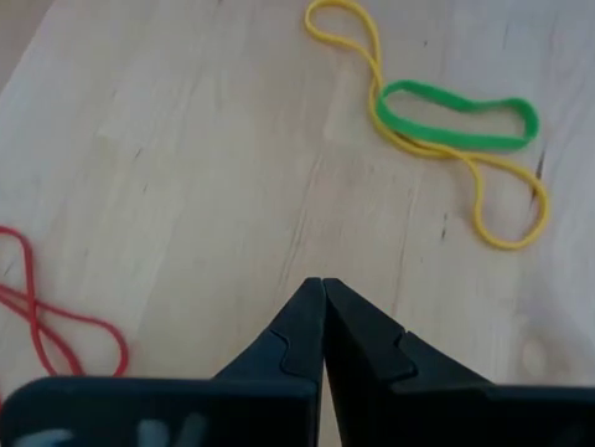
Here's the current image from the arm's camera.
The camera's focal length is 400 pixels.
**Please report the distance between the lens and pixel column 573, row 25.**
Close to 211 millimetres.

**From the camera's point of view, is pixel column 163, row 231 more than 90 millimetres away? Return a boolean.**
True

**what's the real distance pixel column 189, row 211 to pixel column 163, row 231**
13 millimetres or so.

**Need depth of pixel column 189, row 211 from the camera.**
Around 160 millimetres.

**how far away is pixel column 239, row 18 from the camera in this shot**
It's 190 millimetres away.

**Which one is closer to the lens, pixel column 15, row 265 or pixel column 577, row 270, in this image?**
Pixel column 15, row 265 is closer to the camera.

